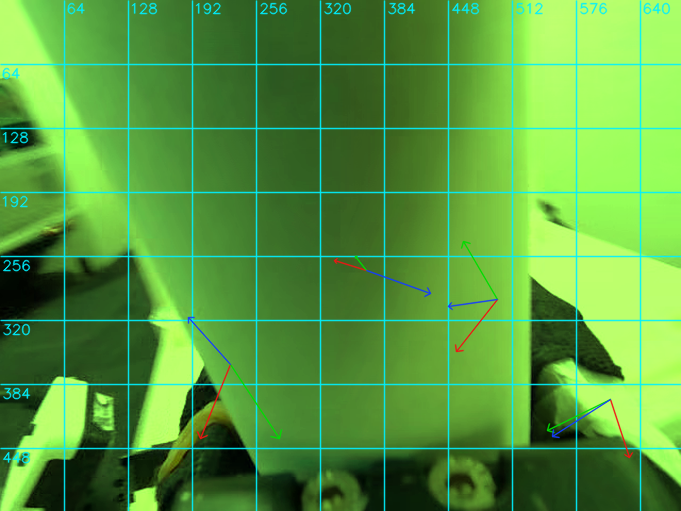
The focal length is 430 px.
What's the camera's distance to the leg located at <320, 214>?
Around 4.4 centimetres

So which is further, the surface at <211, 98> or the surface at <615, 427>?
The surface at <615, 427>

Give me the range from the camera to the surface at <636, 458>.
Around 5.3 centimetres

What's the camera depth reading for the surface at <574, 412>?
Around 6.6 centimetres

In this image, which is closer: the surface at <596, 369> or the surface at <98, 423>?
The surface at <596, 369>

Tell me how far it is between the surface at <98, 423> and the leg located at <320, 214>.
Around 19.5 centimetres

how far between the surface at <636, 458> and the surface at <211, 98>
Around 6.4 centimetres

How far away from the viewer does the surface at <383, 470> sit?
Around 6.2 centimetres

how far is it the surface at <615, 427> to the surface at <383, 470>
Around 3.5 centimetres

